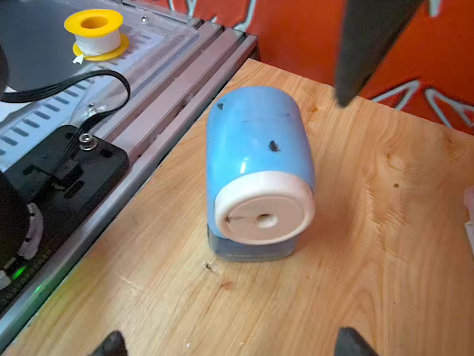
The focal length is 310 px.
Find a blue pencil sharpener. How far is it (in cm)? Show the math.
Pixel: (258, 158)
Edge pixels: (206, 173), (314, 173)
Size in the image = 314 - 206 = 108 px
Real size ≈ 5.4 cm
Distance = focal length · real size / size in the image = 310 · 5.4 / 108 = 15.5 cm
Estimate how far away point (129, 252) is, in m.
0.206
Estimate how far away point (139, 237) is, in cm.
21.3
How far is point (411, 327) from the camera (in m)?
0.185
